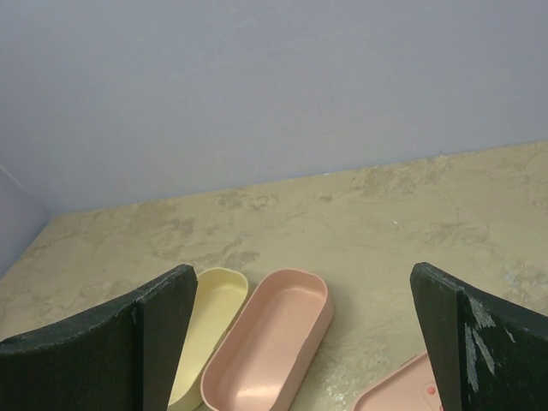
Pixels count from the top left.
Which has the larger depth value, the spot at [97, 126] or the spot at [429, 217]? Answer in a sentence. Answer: The spot at [97, 126] is more distant.
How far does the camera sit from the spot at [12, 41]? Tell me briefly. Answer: About 25.9 inches.
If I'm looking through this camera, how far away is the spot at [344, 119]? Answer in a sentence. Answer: The camera is 24.0 inches from the spot at [344, 119].
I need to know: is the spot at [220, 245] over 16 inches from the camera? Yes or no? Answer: Yes.
